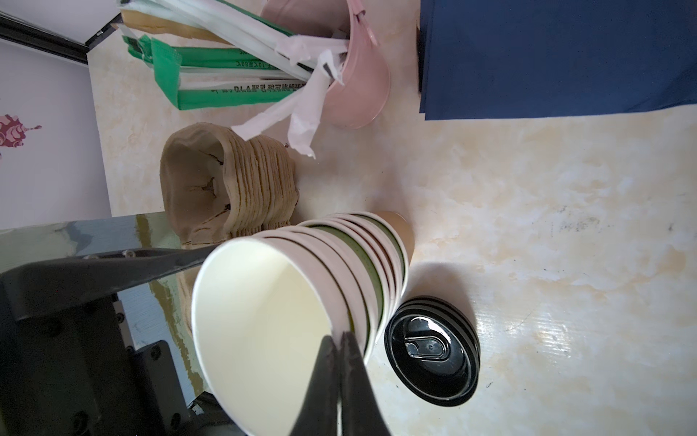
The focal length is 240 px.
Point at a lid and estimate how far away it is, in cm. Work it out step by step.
Location: (432, 341)
Edges: (404, 383), (467, 319)
Size in pixels = √((467 - 404)² + (383 - 319)²) = 90 px
Real size ≈ 9.4 cm
Depth = focal length × real size / size in pixels = 240 × 9.4 / 90 = 25.1 cm
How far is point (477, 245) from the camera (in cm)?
25.9
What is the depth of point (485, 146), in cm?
24.8
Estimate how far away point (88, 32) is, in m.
0.546
